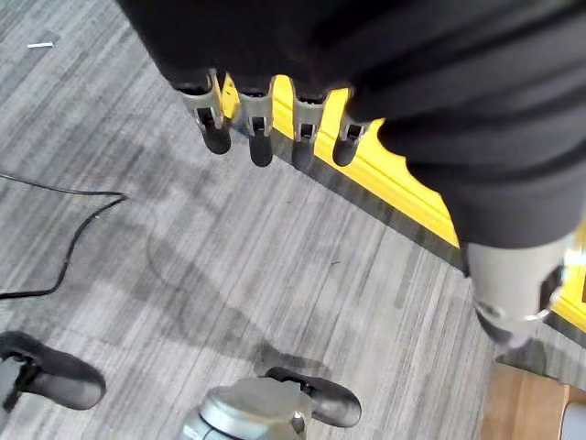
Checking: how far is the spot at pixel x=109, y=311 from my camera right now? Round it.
The estimated depth of the spot at pixel x=109, y=311 from the camera is 0.52 m.
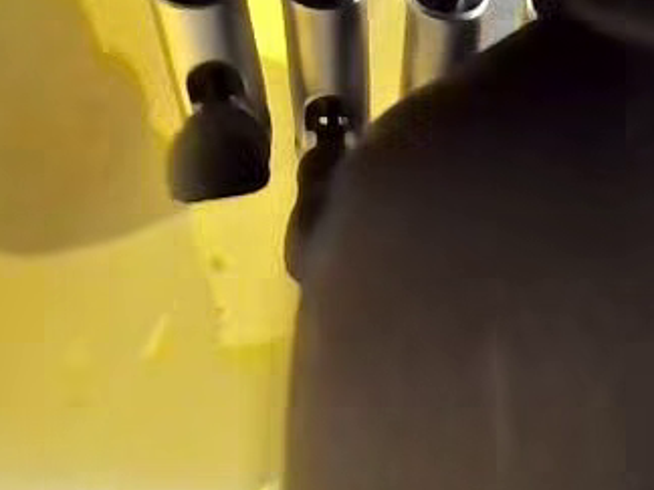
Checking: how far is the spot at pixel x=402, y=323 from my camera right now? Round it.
The estimated depth of the spot at pixel x=402, y=323 from the camera is 0.07 m.
